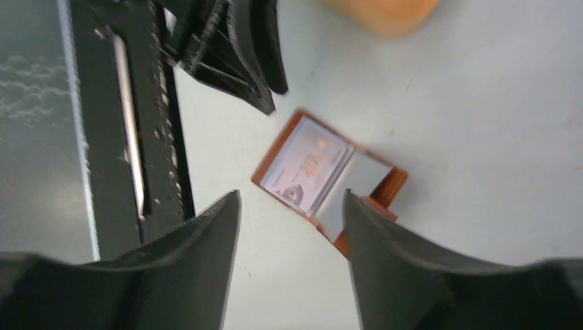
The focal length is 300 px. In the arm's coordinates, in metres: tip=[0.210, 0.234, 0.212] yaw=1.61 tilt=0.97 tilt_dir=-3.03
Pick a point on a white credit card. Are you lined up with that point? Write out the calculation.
White credit card: pixel (306, 168)
Going straight down, the gripper lands at: (309, 192)
Gap right in the picture ≈ -0.003 m
Gap up in the picture ≈ 0.027 m
Picture right, in the arm's axes = (cos(yaw), sin(yaw)) = (cos(1.61), sin(1.61)) = (-0.039, 0.999)
Picture up, in the arm's axes = (-sin(yaw), cos(yaw)) = (-0.999, -0.039)
Move = gap right × picture right + gap up × picture up = -0.003 × (-0.039, 0.999) + 0.027 × (-0.999, -0.039) = (-0.027, -0.004) m
Target = tip + move = (0.210, 0.234) + (-0.027, -0.004) = (0.183, 0.230) m
Length of the move = √((-0.027)² + (-0.004)²) = 0.027 m
Lined up (within 0.02 m)? 0.027 ≥ 0.02, so no
